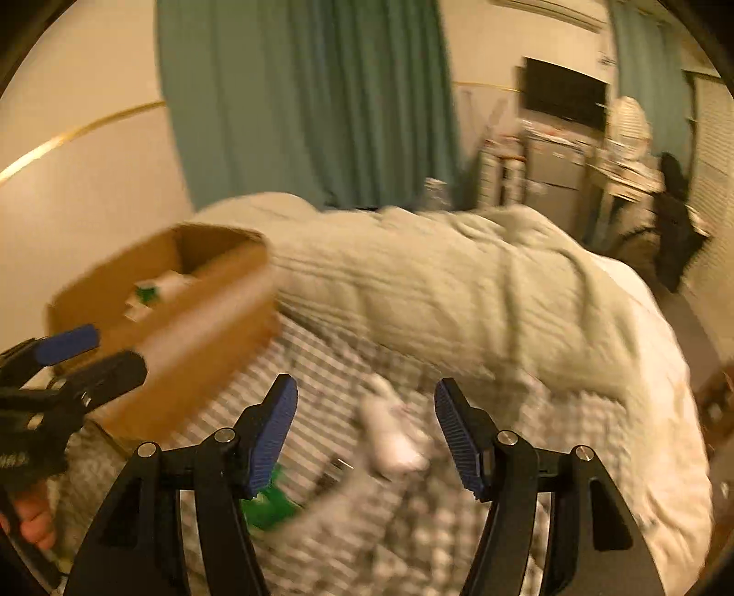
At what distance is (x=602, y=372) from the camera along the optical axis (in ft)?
0.759

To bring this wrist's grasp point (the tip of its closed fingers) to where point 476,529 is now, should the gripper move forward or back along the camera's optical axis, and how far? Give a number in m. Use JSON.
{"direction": "forward", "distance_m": 0.026}

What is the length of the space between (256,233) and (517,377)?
1.104ft

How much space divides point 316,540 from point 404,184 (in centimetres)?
228.0

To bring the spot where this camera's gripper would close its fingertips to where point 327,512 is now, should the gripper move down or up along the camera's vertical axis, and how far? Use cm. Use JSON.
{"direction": "down", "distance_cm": 14.7}

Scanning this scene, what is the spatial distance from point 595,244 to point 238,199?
2.119 metres

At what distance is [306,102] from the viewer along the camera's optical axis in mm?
1418

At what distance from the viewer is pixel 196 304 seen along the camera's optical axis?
221mm

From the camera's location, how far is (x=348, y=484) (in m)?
0.227

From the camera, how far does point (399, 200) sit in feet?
7.203

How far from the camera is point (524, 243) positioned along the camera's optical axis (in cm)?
47.0

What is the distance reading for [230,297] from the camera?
0.260 m

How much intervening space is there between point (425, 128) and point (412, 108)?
0.186m

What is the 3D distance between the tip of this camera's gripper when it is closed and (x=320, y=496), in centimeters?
18.3

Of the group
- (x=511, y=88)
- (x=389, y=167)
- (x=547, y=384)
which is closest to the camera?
(x=547, y=384)

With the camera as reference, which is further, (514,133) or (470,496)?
(514,133)

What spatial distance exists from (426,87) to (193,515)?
2.303 metres

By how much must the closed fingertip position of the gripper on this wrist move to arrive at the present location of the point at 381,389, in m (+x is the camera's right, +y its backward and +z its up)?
(0.016, -0.207, -0.066)

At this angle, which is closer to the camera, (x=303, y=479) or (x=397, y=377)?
(x=303, y=479)

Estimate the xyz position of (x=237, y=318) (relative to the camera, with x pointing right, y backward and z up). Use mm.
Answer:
(-137, -277, -13)

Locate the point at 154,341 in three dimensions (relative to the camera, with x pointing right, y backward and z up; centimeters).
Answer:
(-17.4, -18.2, -2.8)

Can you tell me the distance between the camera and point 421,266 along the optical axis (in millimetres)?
352

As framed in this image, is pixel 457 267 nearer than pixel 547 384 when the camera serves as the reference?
No

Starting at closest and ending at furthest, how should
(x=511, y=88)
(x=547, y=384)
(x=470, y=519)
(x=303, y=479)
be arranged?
1. (x=470, y=519)
2. (x=303, y=479)
3. (x=547, y=384)
4. (x=511, y=88)

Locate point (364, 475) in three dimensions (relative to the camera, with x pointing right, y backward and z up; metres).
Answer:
(-0.002, -0.250, -0.170)

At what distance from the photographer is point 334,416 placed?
1.034 ft

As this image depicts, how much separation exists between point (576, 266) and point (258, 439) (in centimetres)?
40.6
